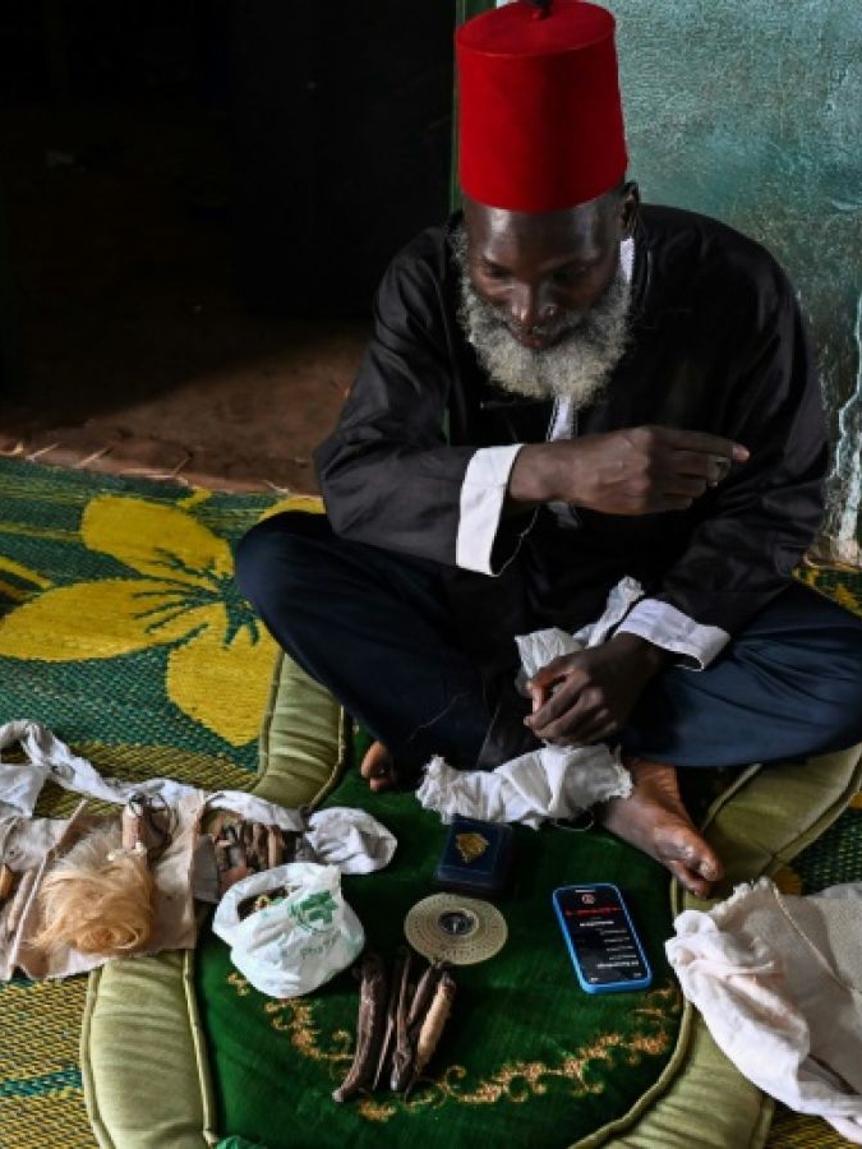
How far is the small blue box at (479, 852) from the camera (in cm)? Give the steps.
Endpoints: (484, 821), (468, 894)
Physical span ≈ 10.9 cm
Apparent span = √((484 - 468)² + (894 - 821)²) = 75 px
Focal length ≈ 1520 px
Depth = focal length · physical span / apparent span = 1520 · 10.9 / 75 = 220.9 cm
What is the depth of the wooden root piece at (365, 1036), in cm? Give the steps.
Endpoints: (378, 954), (345, 1102)
Physical span ≈ 19.6 cm
Apparent span = √((378 - 345)² + (1102 - 954)²) = 152 px
Depth = focal length · physical span / apparent span = 1520 · 19.6 / 152 = 196.0 cm
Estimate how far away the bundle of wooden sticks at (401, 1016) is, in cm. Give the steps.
Endpoints: (404, 948), (373, 1093)
Physical span ≈ 19.2 cm
Apparent span = √((404 - 373)² + (1093 - 948)²) = 148 px
Depth = focal length · physical span / apparent span = 1520 · 19.2 / 148 = 197.2 cm
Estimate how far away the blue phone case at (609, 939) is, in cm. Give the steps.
Endpoints: (583, 884), (621, 992)
Physical span ≈ 15.7 cm
Apparent span = √((621 - 583)² + (992 - 884)²) = 114 px
Depth = focal length · physical span / apparent span = 1520 · 15.7 / 114 = 209.3 cm
